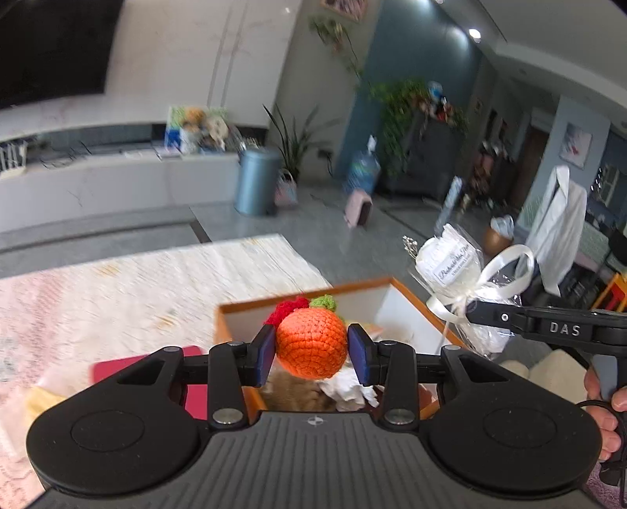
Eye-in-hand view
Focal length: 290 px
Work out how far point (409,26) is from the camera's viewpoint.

1.95 metres.

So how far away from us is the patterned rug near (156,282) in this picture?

0.47 metres.

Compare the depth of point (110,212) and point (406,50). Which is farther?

Point (406,50).

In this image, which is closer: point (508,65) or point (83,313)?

Point (83,313).

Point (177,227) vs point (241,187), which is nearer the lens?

Point (177,227).

